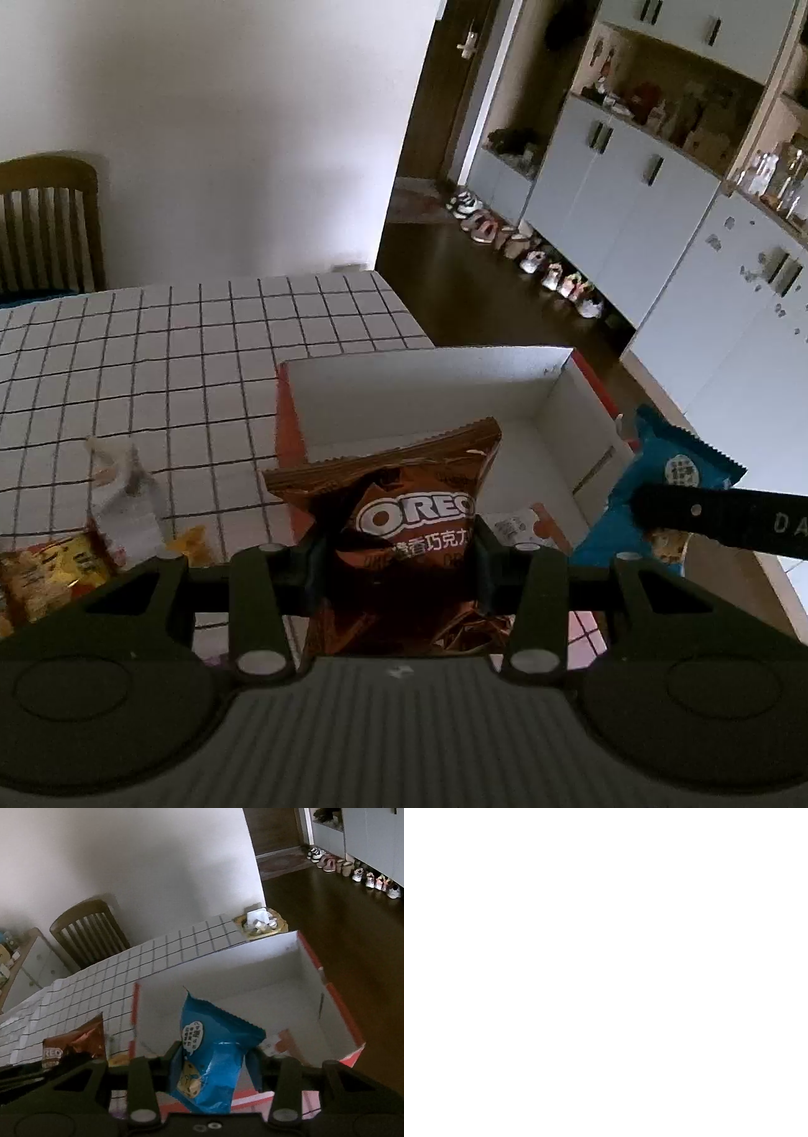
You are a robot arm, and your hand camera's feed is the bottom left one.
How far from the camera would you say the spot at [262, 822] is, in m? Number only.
2.35

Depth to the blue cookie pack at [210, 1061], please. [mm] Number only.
118

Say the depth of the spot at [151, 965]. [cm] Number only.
58

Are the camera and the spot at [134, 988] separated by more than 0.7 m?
no

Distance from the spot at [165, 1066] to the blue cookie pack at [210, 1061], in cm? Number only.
3

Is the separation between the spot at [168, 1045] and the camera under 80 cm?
yes

